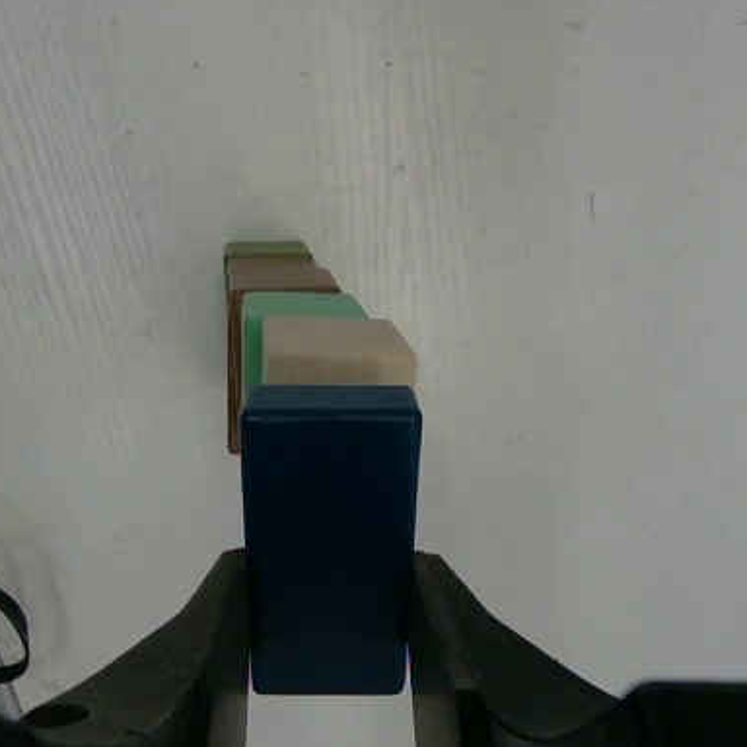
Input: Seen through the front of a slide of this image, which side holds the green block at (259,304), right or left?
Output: Left
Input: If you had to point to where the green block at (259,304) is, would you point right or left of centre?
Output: Left
